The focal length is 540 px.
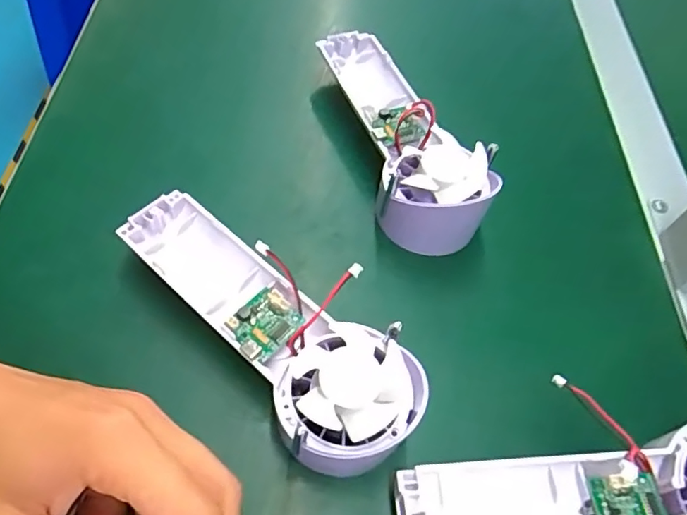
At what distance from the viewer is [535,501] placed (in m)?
0.238

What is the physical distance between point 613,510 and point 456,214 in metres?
0.151

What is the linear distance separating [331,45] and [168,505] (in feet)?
1.012

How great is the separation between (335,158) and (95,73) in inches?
7.08

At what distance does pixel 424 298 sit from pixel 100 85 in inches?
10.51

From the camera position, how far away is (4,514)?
0.172 m

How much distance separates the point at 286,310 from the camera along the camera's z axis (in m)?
0.258

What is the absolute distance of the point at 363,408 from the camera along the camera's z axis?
8.71 inches

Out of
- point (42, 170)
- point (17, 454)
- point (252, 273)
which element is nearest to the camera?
point (17, 454)

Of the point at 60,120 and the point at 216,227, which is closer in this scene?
the point at 216,227

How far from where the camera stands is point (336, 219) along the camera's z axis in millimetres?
326

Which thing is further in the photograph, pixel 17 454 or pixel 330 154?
pixel 330 154

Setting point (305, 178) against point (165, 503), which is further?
point (305, 178)

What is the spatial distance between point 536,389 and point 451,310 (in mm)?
64

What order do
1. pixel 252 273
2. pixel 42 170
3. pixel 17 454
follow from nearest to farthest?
pixel 17 454 < pixel 252 273 < pixel 42 170

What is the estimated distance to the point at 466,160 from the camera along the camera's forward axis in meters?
0.300

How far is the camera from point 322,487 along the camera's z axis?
25.0 centimetres

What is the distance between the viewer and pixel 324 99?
0.404m

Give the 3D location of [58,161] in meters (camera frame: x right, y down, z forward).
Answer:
(-0.183, -0.062, 0.337)

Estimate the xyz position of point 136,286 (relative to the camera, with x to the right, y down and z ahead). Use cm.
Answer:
(-11.5, 1.6, 29.3)

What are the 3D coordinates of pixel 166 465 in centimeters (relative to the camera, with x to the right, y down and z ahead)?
(-6.2, 7.2, 18.5)

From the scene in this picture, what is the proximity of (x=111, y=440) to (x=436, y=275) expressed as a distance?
20.4 cm

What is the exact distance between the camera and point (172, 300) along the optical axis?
29.1 centimetres
